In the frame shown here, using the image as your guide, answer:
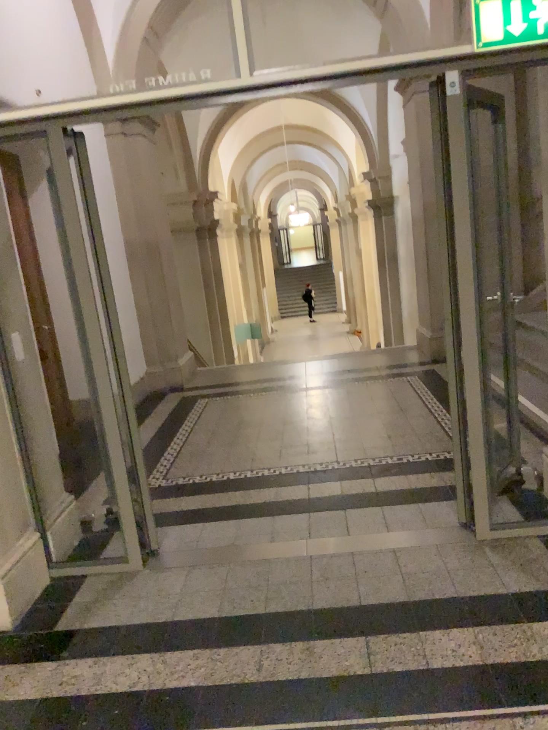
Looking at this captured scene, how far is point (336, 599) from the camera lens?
2.56 meters

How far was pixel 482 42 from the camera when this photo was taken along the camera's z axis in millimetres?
2420

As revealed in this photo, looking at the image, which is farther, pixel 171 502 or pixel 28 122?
pixel 171 502

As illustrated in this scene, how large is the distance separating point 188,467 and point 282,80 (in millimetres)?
2660

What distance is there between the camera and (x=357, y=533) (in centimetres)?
311

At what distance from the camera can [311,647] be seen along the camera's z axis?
7.46 feet

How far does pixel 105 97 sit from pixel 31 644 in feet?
7.63

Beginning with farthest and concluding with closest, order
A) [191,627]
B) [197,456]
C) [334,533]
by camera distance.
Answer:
1. [197,456]
2. [334,533]
3. [191,627]

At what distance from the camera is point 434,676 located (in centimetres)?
206

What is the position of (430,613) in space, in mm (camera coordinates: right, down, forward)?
(622, 1008, 2385)

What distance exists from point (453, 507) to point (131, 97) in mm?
2519

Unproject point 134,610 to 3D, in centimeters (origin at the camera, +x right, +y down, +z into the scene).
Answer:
(-60, 111, 265)

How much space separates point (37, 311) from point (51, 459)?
89 cm

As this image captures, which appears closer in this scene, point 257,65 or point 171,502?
point 257,65

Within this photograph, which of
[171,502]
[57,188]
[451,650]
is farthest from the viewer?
[171,502]

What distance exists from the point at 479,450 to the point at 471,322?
2.02ft

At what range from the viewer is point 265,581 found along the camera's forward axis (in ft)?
9.02

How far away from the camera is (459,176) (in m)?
2.59

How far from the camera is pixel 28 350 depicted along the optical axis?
3.12 m

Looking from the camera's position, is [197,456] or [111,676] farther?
[197,456]

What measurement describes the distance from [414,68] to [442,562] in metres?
2.14

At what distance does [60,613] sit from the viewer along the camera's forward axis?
2705 mm

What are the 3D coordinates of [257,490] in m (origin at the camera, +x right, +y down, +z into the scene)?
(-0.10, 0.84, 3.79)
